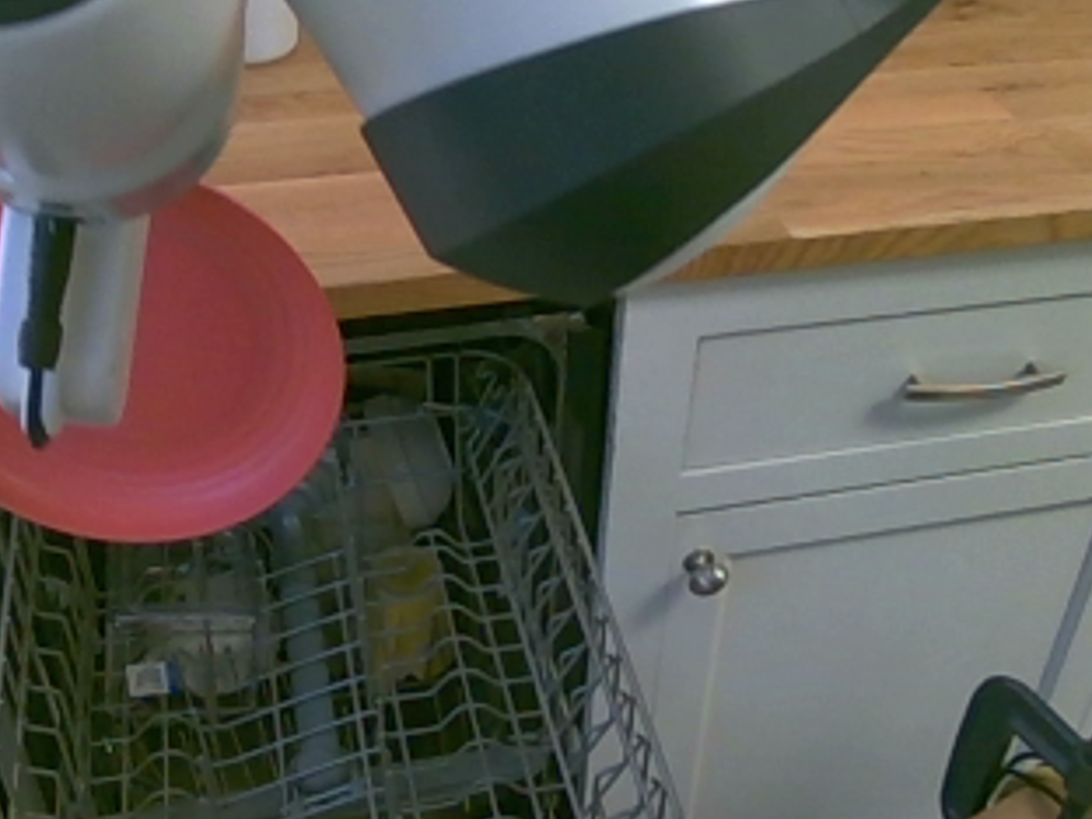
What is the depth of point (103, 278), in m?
0.39
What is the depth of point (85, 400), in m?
0.40
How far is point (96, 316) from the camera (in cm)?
38.6
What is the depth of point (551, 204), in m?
0.27
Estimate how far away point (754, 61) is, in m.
0.27
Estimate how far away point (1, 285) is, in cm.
38.1
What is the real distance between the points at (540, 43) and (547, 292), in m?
0.06
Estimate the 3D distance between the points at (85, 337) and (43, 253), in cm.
2.9
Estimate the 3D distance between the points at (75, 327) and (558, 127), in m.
0.18
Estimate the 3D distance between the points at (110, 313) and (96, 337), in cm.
0.9
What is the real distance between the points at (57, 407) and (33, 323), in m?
0.04
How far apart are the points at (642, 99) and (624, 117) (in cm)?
0.5
